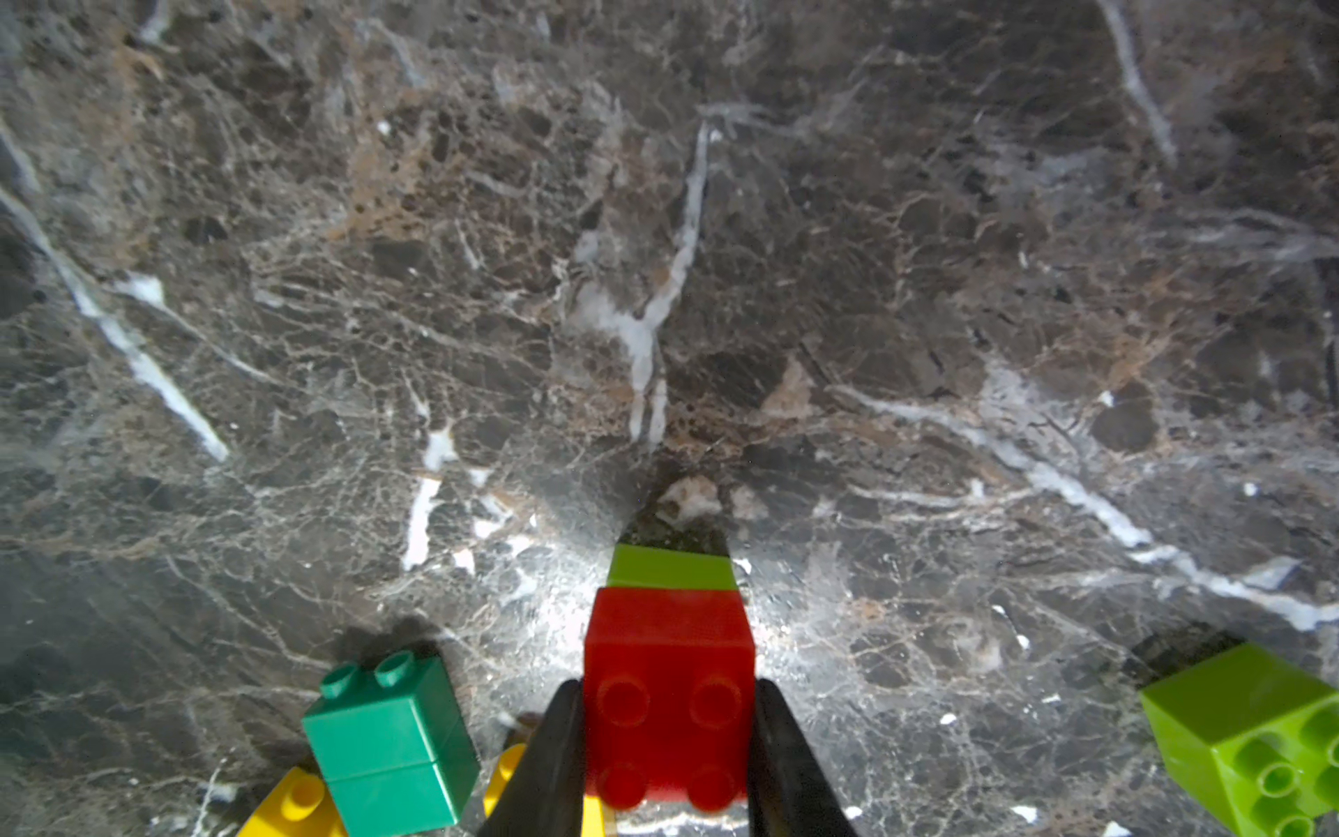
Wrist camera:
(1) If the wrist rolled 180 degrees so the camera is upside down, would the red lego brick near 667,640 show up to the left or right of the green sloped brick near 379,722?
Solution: left
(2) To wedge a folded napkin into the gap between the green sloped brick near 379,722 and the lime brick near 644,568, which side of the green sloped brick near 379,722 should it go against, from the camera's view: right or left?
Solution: right
